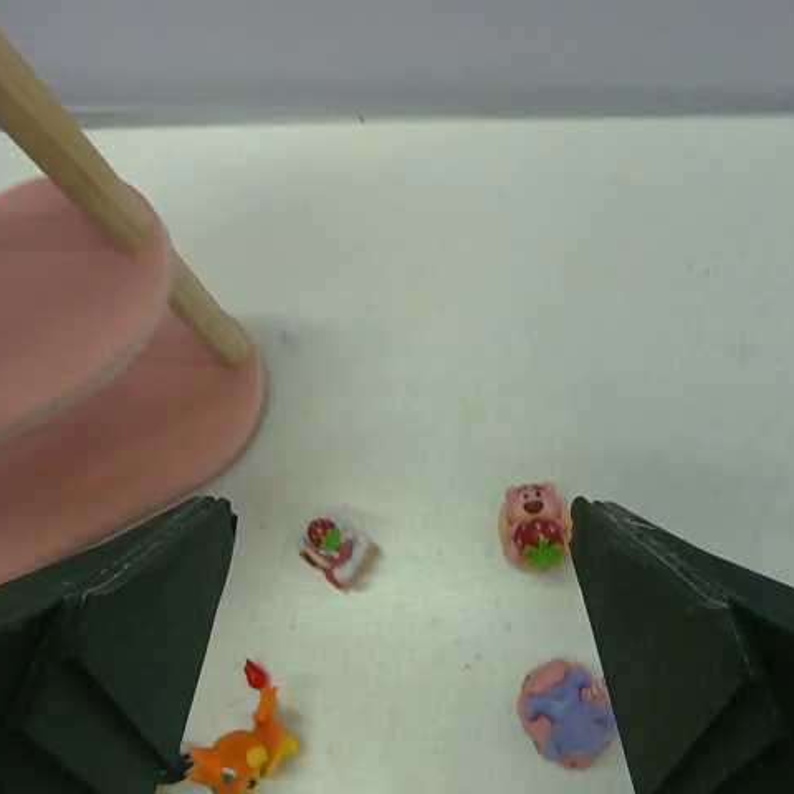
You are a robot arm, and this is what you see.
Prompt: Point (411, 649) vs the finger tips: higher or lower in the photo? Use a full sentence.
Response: In the photo, point (411, 649) appears lower than the finger tips.

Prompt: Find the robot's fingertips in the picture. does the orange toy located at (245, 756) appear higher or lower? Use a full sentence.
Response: In the picture, the orange toy located at (245, 756) appears lower than the robot's fingertips.

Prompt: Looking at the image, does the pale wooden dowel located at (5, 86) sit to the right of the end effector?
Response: No.

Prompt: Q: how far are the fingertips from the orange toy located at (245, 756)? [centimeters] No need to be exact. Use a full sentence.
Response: Measured from the fingertips, the orange toy located at (245, 756) is 34 cm away.

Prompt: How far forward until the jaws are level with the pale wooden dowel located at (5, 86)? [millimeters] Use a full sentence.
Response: The along-axis distance from the fingertips to the pale wooden dowel located at (5, 86) works out to 209 mm.

